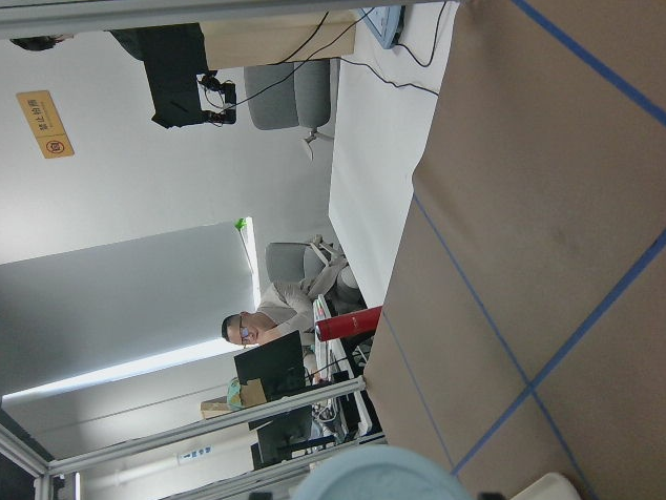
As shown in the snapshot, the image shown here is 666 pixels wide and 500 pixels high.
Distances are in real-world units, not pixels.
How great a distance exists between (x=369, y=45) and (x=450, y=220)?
0.635 m

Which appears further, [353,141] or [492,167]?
[353,141]

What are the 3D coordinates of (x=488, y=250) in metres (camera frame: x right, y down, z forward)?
(0.229, 0.001, 0.714)

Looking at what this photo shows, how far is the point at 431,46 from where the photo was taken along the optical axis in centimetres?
94.6

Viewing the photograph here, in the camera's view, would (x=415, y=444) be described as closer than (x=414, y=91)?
No

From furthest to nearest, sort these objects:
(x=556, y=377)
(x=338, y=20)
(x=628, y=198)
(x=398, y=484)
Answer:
1. (x=338, y=20)
2. (x=556, y=377)
3. (x=628, y=198)
4. (x=398, y=484)

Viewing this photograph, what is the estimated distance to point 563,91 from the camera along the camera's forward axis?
0.515 meters

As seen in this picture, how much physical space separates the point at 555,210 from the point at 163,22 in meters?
0.483

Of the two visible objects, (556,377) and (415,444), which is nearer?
(556,377)

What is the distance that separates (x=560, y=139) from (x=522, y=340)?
0.289 m

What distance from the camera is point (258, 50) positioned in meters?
1.250

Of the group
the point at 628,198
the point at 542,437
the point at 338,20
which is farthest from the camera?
the point at 338,20

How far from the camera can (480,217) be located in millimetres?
717

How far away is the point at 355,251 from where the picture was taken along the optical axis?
1685 mm

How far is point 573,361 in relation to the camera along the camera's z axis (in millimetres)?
587

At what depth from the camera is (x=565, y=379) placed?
0.607m

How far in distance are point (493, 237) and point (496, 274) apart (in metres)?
0.055

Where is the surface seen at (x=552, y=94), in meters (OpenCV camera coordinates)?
(0.240, -0.171, 0.531)

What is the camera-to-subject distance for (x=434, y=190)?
2.739 feet

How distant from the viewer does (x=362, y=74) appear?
1299 millimetres

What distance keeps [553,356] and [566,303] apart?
0.085 meters

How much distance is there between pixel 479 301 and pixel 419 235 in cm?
20.6

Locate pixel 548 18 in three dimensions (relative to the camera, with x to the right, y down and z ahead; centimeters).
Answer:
(22.8, -24.5, 51.1)
